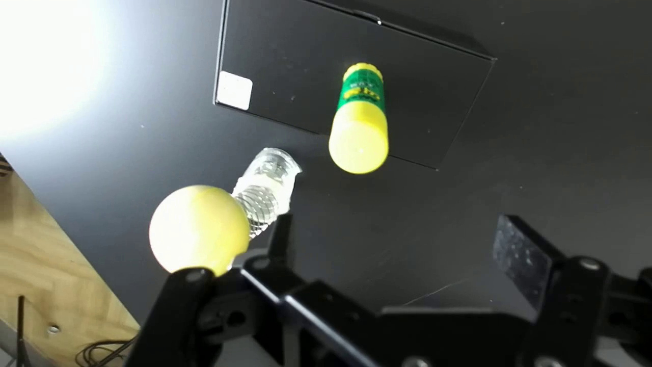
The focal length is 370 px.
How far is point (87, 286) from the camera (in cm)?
180.5
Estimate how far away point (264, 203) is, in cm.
34.7
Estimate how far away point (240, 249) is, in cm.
29.3
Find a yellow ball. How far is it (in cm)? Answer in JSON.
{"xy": [200, 223], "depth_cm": 26.8}
